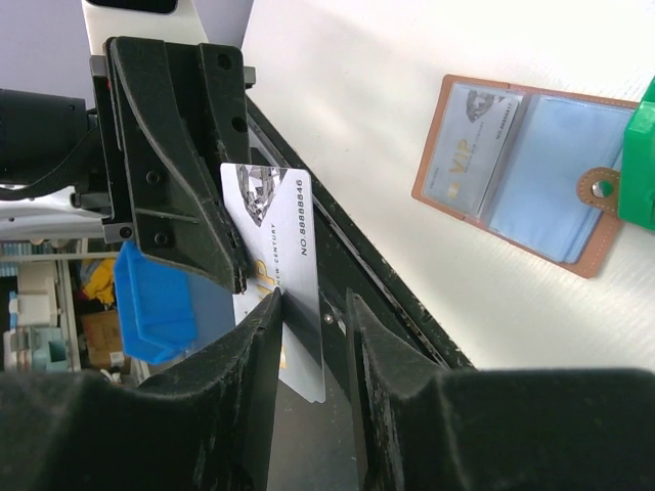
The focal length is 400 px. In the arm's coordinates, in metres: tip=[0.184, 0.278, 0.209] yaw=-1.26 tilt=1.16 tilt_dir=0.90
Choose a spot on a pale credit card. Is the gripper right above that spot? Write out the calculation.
Pale credit card: at (478, 117)
Spot straight below the gripper: (313, 300)
Offset right in the image ~ -0.046 m (measured parallel to the ground, though from here the point appears right of the landing spot)
Offset up in the image ~ 0.116 m
Image right, in the arm's axes = (cos(yaw), sin(yaw)) = (cos(-1.26), sin(-1.26)) = (0.306, -0.952)
Image up, in the arm's axes = (-sin(yaw), cos(yaw)) = (0.952, 0.306)
Move = offset right * image right + offset up * image up = -0.046 * (0.306, -0.952) + 0.116 * (0.952, 0.306) = (0.096, 0.079) m
Target = tip + move = (0.184, 0.278) + (0.096, 0.079) = (0.280, 0.357) m
Length of the move = sqrt(0.096**2 + 0.079**2) = 0.124 m
Lined up (within 0.02 m)? 0.124 >= 0.02, so no
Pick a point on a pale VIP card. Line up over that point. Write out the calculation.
Pale VIP card: at (269, 204)
Spot straight below the gripper: (313, 300)
Offset right in the image ~ 0.000 m
Offset up in the image ~ 0.035 m
Image right, in the arm's axes = (cos(yaw), sin(yaw)) = (cos(-1.26), sin(-1.26)) = (0.306, -0.952)
Image up, in the arm's axes = (-sin(yaw), cos(yaw)) = (0.952, 0.306)
Move = offset right * image right + offset up * image up = 0.000 * (0.306, -0.952) + 0.035 * (0.952, 0.306) = (0.033, 0.011) m
Target = tip + move = (0.184, 0.278) + (0.033, 0.011) = (0.217, 0.289) m
Length of the move = sqrt(0.033**2 + 0.011**2) = 0.035 m
Lined up before moving (within 0.02 m)? 0.035 >= 0.02, so no
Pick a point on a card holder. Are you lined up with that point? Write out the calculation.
Card holder: at (510, 148)
Spot straight below the gripper: (313, 300)
Offset right in the image ~ -0.022 m (measured parallel to the ground, though from here the point appears right of the landing spot)
Offset up in the image ~ 0.087 m
Image right, in the arm's axes = (cos(yaw), sin(yaw)) = (cos(-1.26), sin(-1.26)) = (0.306, -0.952)
Image up, in the arm's axes = (-sin(yaw), cos(yaw)) = (0.952, 0.306)
Move = offset right * image right + offset up * image up = -0.022 * (0.306, -0.952) + 0.087 * (0.952, 0.306) = (0.076, 0.048) m
Target = tip + move = (0.184, 0.278) + (0.076, 0.048) = (0.260, 0.326) m
Length of the move = sqrt(0.076**2 + 0.048**2) = 0.090 m
Lined up (within 0.02 m)? 0.090 >= 0.02, so no
